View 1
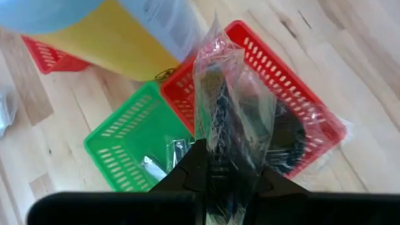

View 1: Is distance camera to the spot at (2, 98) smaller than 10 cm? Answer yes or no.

No.

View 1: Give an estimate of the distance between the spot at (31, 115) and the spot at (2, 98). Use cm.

Roughly 4.6 cm.

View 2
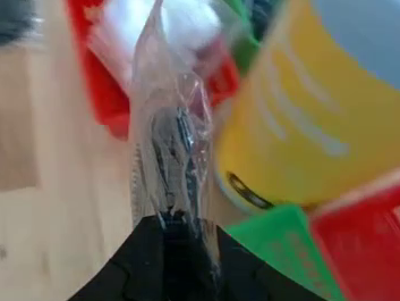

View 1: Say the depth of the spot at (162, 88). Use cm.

Roughly 22.9 cm.

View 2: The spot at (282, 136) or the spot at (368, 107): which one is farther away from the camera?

The spot at (282, 136).

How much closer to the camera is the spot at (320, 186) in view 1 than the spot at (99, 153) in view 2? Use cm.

5.6 cm.

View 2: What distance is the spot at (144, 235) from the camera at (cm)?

Roughly 8.8 cm.

